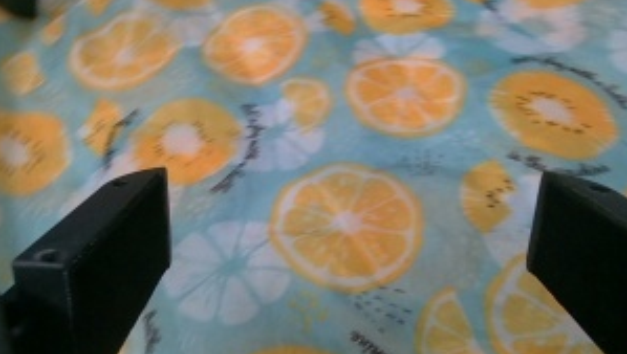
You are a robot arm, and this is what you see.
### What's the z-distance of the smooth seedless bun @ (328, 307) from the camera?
I don't see a smooth seedless bun.

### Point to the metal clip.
No metal clip in view, so I can't say.

